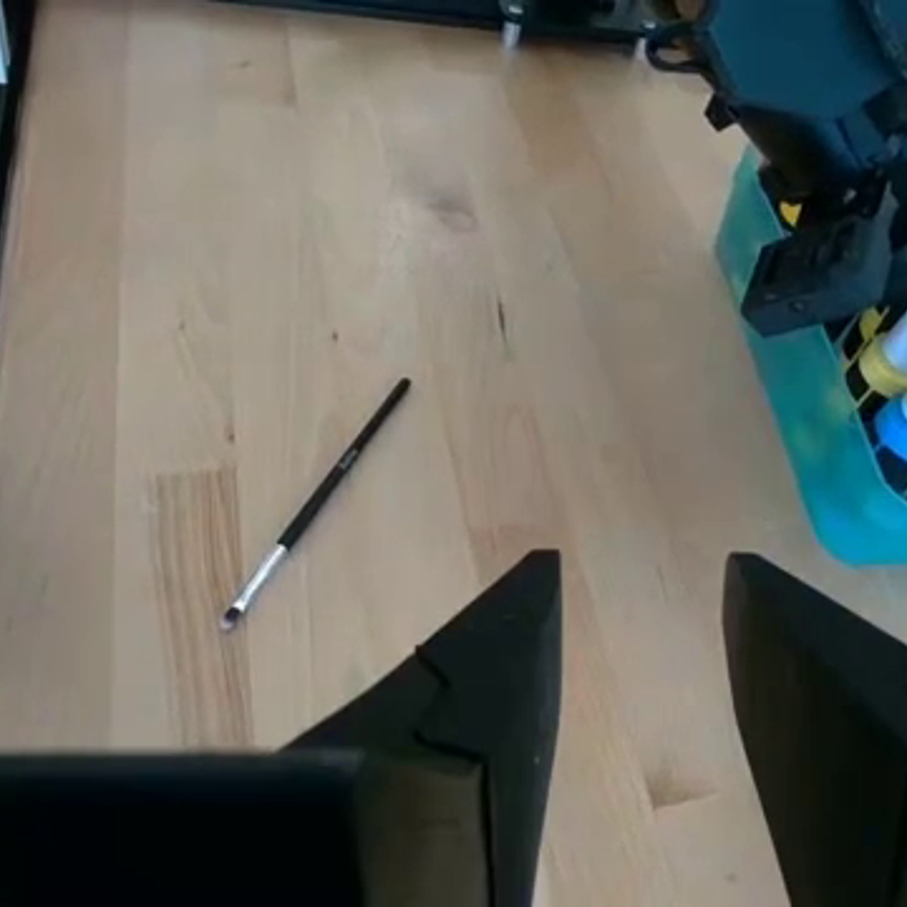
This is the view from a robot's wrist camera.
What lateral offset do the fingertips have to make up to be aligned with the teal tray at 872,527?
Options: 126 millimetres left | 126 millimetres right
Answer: 126 millimetres right
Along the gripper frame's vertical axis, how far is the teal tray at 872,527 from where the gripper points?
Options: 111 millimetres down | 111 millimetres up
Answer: 111 millimetres down
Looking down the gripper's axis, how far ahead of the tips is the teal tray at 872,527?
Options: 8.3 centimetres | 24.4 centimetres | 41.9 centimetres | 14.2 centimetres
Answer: 24.4 centimetres
